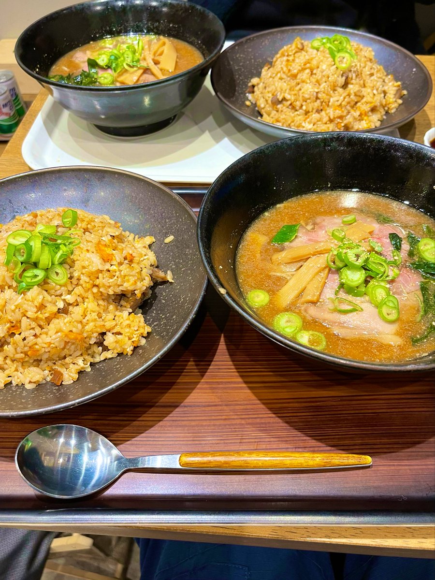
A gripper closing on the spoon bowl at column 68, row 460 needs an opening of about 4.2 centimeters.
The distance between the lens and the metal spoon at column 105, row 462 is 32.7 centimeters.
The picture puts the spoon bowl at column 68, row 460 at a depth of 32.9 centimeters.
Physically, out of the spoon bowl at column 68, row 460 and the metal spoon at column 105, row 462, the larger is the metal spoon.
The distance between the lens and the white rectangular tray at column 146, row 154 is 55.1 centimeters.
